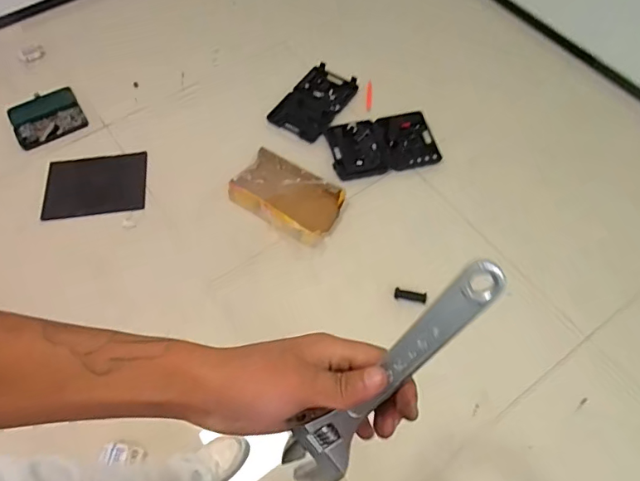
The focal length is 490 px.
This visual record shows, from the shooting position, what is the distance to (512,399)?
1.328 meters

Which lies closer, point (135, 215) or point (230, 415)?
point (230, 415)

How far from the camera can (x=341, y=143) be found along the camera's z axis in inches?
70.00

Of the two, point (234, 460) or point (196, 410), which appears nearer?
point (196, 410)

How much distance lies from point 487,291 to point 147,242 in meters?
1.471

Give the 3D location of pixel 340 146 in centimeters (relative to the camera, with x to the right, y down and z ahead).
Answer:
(7.4, -34.2, 177.3)

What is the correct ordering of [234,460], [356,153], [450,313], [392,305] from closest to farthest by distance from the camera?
[450,313] < [234,460] < [392,305] < [356,153]

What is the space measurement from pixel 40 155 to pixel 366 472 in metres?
1.501

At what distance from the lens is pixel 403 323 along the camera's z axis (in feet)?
4.809

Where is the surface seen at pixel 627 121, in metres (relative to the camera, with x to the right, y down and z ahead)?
(1.306, -0.506, 2.076)

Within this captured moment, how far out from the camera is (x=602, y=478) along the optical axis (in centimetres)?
122.6

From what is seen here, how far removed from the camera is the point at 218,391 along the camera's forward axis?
287 millimetres

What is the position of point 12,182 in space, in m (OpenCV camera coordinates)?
(-1.037, -0.197, 1.649)

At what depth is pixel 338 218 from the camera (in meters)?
1.609

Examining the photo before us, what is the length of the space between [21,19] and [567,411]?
245.9cm

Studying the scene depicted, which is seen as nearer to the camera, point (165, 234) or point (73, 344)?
point (73, 344)

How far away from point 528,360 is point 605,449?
0.908 ft

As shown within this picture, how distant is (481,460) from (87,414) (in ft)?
3.911

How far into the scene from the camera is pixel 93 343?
30.2 cm

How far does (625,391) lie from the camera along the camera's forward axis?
1.333m

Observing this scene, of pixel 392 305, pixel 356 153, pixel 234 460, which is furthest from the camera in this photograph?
pixel 356 153

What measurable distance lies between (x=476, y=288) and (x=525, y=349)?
1288mm

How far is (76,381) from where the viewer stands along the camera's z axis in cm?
29.5
